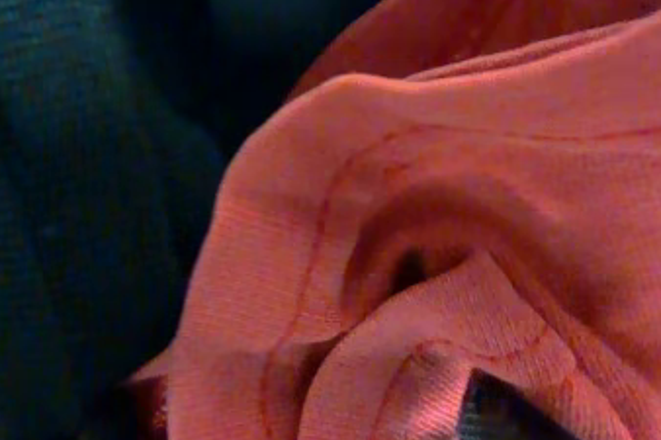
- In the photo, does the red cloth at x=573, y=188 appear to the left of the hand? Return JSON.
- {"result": false}
